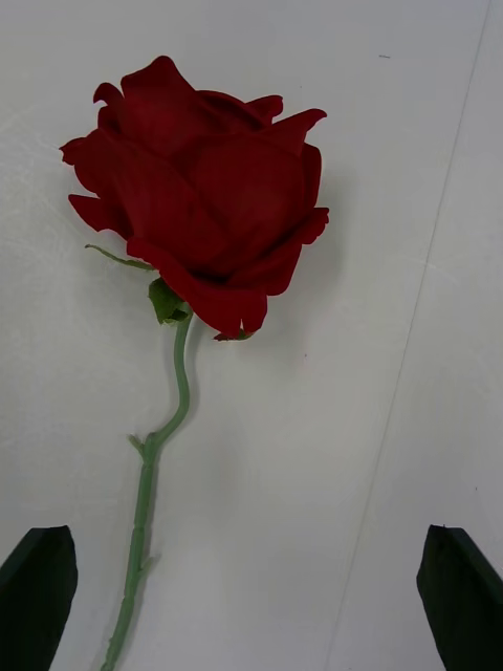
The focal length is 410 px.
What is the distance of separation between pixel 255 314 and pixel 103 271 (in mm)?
81

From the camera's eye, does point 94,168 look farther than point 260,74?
No

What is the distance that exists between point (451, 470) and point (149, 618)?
16.0 centimetres

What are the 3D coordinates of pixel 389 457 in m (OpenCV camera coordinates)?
(0.065, 0.057, 0.191)

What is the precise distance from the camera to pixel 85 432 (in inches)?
7.25

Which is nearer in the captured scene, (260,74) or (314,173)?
(314,173)

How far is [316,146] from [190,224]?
0.087 metres

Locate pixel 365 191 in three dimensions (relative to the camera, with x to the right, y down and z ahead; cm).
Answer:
(5.1, -6.3, 17.9)

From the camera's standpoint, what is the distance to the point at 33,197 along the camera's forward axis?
0.173 m

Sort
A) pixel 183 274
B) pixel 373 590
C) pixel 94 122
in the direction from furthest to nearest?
1. pixel 373 590
2. pixel 94 122
3. pixel 183 274

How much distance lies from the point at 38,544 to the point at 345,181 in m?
0.169

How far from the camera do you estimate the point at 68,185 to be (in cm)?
17.4

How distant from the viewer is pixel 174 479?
188mm

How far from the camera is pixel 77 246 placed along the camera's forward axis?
176mm

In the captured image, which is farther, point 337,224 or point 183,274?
point 337,224

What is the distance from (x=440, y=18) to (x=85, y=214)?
0.170 m

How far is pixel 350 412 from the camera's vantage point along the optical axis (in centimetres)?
18.9

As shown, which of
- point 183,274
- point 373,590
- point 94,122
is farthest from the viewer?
point 373,590

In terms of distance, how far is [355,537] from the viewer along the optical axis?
195mm

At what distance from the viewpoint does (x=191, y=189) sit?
0.388 feet

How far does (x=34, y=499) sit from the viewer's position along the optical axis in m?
0.186

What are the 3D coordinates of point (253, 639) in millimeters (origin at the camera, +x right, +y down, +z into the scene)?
(2, 148, 198)

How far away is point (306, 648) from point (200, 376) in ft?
0.476
